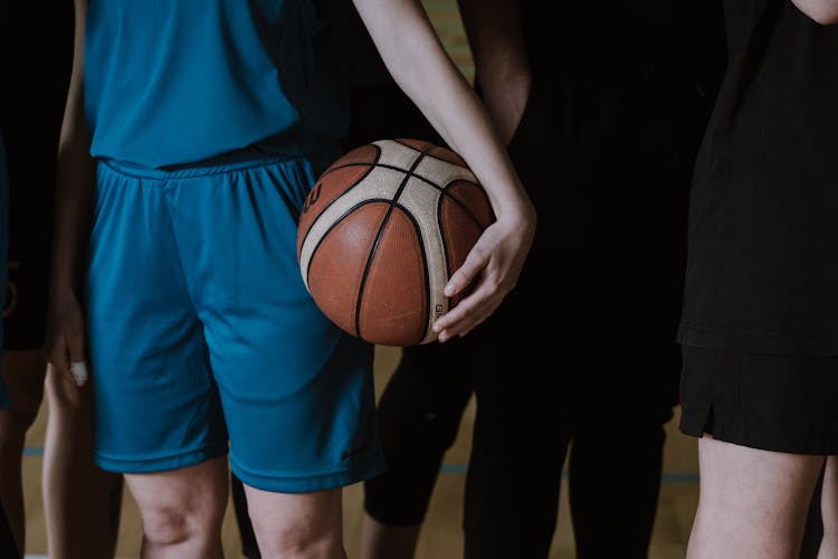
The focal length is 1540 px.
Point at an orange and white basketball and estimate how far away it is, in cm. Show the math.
Pixel: (389, 238)
Endpoints: (346, 330), (431, 144)
Size in pixels = √((431 − 346)² + (330 − 144)²) = 205 px
Physical size ≈ 23.1 cm
Depth = focal length × physical size ÷ size in pixels = 1540 × 23.1 ÷ 205 = 173.5 cm
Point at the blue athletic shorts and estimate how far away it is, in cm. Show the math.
Pixel: (219, 330)
Endpoints: (135, 166), (300, 491)
Size in pixels = √((300 − 135)² + (491 − 166)²) = 364 px
Physical size ≈ 43.6 cm
Depth = focal length × physical size ÷ size in pixels = 1540 × 43.6 ÷ 364 = 184.5 cm
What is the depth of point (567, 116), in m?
1.890
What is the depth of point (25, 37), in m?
2.033
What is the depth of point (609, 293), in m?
1.963
